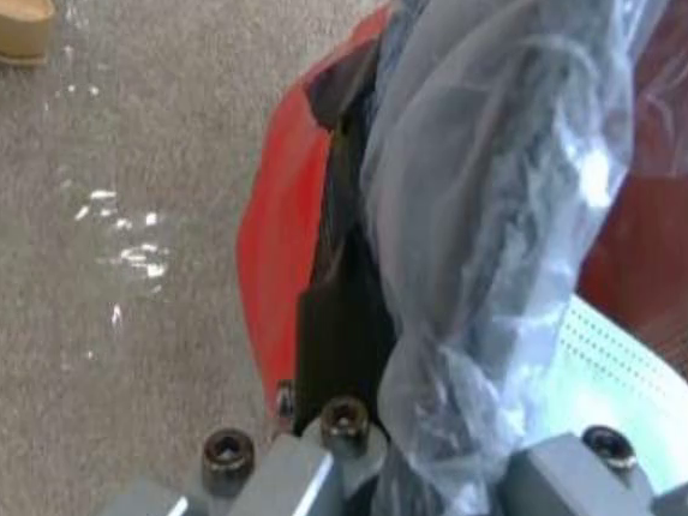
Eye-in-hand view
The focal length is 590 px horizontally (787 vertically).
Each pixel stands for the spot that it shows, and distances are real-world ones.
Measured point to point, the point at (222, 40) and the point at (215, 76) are 0.02 m apart.
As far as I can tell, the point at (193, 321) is 0.37 m from the camera.
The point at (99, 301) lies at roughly 0.35 m from the camera.
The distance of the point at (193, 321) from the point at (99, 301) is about 0.06 m.
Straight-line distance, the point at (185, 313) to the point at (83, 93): 0.13 m.
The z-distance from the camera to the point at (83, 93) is 0.37 m.
